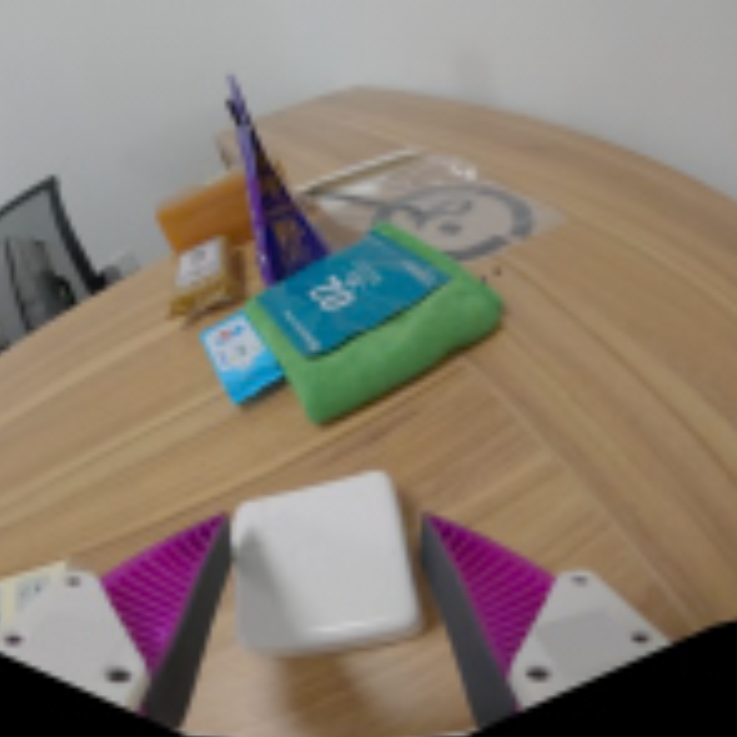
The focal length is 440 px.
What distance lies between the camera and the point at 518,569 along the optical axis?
4.54 inches

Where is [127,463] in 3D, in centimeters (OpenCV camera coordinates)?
(-16.9, 6.9, 27.4)

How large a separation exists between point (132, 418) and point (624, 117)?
0.743m

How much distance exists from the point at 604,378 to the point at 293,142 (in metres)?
0.749

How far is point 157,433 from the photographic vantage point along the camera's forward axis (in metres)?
0.289

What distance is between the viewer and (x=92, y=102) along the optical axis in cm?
102.8

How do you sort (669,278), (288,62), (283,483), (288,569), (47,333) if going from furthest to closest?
(288,62)
(47,333)
(669,278)
(283,483)
(288,569)

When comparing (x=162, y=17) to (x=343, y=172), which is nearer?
(x=343, y=172)

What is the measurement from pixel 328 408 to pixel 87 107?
146.9cm

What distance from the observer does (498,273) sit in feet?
1.123

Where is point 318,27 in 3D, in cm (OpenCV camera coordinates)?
(-13.0, -108.4, 107.7)

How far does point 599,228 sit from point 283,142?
659mm

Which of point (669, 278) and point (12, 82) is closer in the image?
point (669, 278)

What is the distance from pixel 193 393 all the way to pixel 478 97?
0.825 m

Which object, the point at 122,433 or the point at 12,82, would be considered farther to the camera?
the point at 12,82

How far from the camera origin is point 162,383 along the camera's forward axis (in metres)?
0.329

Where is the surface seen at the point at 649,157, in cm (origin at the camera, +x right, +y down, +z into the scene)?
(40.9, -29.0, 47.0)

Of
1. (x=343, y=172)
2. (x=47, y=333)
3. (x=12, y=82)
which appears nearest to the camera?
(x=47, y=333)

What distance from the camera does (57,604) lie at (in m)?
0.074

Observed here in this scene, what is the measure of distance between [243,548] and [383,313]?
0.569 ft

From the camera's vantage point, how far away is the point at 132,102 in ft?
3.624

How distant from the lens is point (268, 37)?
46.46 inches

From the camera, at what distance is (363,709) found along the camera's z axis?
14.6 centimetres
